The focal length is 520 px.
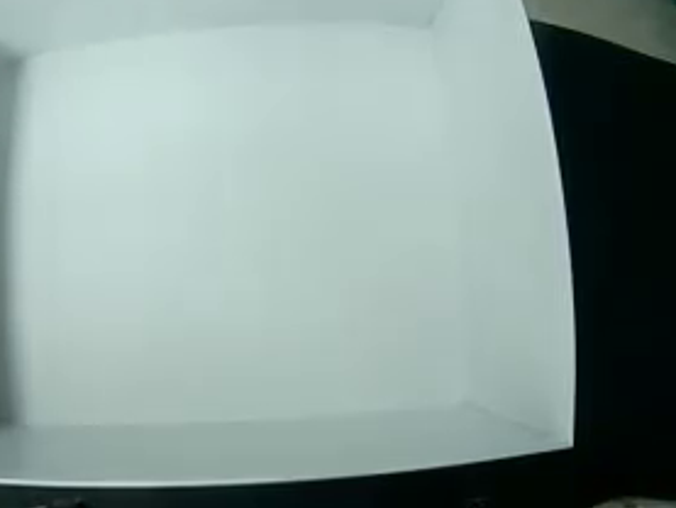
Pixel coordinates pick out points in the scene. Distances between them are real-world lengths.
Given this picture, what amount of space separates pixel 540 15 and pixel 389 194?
4.257 ft

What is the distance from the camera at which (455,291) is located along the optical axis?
357 millimetres

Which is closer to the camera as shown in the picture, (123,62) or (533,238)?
(533,238)

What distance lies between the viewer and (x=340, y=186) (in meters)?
0.356

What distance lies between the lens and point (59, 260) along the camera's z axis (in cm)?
32.5

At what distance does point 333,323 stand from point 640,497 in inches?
12.43

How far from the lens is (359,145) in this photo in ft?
1.189

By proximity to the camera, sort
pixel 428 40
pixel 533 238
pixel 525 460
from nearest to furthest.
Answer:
pixel 533 238, pixel 525 460, pixel 428 40

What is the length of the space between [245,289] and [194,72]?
0.545 ft

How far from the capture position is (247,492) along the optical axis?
12.63 inches

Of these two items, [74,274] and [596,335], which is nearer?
[74,274]

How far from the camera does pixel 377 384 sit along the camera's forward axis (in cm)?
34.2

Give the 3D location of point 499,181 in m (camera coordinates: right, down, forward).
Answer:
(0.093, -0.043, 0.288)

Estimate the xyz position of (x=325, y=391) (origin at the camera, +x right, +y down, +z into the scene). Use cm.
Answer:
(-0.7, 9.2, 33.7)

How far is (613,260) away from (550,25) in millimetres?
213

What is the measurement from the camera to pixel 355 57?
1.219 ft

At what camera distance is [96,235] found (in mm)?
331

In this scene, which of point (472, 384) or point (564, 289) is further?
point (472, 384)

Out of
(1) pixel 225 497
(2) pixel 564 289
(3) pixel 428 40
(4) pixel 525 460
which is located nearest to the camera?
(2) pixel 564 289

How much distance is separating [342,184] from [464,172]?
0.084 metres

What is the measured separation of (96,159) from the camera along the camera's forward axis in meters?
0.338

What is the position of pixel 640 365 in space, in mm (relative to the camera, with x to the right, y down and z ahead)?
(257, 82, 373)

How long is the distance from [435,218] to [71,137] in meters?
0.270
